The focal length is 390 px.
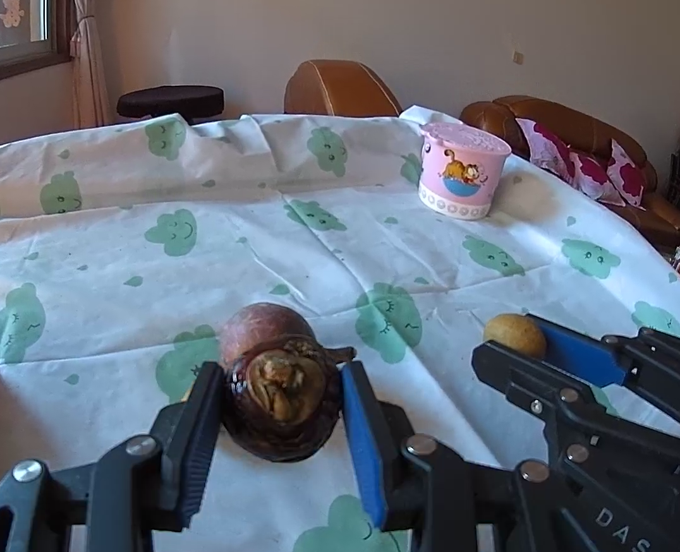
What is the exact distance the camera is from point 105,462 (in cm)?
6.2

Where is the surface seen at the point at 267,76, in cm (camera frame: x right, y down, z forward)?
(-41.4, -124.6, 214.4)

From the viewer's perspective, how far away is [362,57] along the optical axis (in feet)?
7.105

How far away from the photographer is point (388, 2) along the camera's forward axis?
1968 mm

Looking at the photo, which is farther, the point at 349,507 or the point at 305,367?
the point at 349,507

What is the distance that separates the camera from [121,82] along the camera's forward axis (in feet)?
6.326

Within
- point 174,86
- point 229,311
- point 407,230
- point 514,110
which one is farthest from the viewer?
point 514,110

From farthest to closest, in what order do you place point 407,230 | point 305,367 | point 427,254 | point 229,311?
point 407,230 > point 427,254 > point 229,311 > point 305,367

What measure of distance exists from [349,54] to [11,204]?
233.0 centimetres

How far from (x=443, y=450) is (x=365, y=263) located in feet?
0.694

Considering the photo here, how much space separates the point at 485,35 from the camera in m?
2.141

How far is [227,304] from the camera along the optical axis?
23.1 centimetres

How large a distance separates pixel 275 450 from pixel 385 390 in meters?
0.101

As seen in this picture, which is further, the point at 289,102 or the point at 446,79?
the point at 446,79

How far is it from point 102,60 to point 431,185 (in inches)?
90.80

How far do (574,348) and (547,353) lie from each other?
13mm

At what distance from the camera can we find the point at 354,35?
2.074 meters

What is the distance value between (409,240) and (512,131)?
2226mm

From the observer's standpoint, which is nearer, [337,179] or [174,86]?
[337,179]

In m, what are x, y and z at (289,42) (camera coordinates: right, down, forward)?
(-0.260, -1.428, 2.042)

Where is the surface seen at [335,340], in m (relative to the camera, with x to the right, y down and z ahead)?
(-0.002, 0.037, 0.219)

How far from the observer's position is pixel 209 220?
1.010 feet

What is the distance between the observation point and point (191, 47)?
6.367 feet
